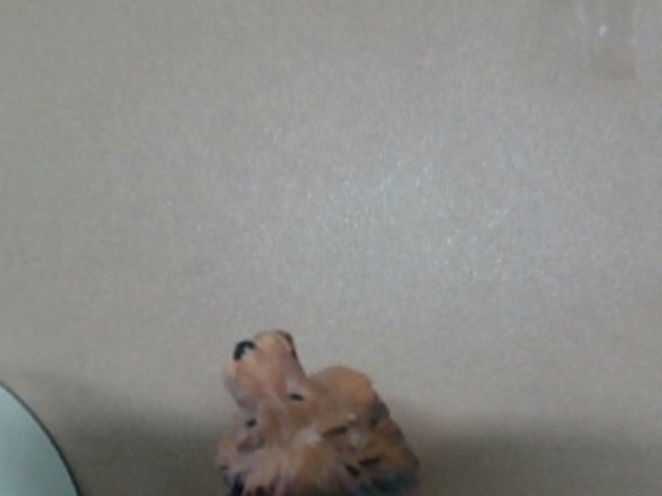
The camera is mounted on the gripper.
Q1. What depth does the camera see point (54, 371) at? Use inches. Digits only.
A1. 8.1

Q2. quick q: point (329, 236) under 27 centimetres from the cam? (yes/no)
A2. yes

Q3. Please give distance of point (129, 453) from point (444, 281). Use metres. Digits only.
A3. 0.085

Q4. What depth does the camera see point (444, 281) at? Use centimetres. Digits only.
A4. 20.1

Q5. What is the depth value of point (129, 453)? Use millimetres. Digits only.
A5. 203

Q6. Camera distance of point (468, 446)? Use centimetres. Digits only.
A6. 19.7

